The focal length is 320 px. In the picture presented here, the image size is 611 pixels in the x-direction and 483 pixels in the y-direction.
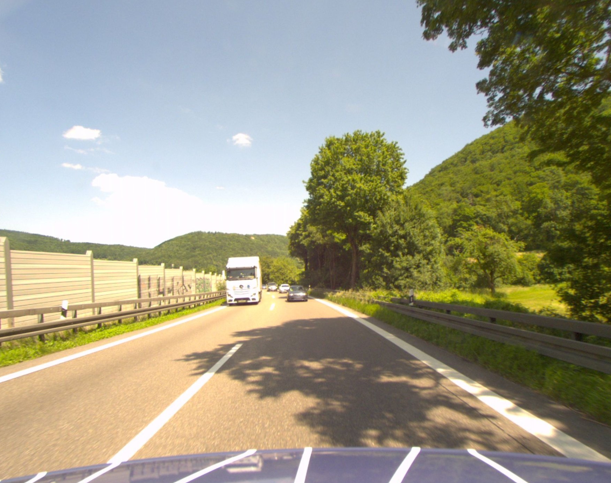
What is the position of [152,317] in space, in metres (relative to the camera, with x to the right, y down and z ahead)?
(-7.97, 3.96, 16.32)

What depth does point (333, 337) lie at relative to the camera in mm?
9299

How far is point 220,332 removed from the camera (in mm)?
11453

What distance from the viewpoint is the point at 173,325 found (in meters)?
14.3

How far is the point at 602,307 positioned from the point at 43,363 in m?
13.0

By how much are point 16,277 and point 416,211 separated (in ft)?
82.7

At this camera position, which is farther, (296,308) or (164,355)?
(296,308)

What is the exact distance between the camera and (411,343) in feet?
25.8

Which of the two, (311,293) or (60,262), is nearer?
(60,262)

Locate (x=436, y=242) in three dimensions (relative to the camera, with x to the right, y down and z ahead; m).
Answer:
(11.03, 0.15, 26.89)

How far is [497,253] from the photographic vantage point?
38.7m

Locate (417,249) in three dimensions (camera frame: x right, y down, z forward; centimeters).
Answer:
(921, 73, 2621)

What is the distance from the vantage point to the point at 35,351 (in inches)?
310

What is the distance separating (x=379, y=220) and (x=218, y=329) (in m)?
19.4

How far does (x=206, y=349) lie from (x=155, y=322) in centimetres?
767

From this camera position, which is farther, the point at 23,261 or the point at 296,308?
the point at 296,308

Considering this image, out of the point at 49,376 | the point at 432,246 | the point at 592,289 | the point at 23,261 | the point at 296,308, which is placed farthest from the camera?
the point at 432,246

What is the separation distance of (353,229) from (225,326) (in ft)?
71.5

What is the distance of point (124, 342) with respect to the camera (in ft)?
32.9

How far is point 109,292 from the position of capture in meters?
14.8

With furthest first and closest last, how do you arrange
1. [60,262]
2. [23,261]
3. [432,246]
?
[432,246] → [60,262] → [23,261]

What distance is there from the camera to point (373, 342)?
8125mm

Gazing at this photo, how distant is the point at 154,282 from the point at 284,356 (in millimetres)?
15622
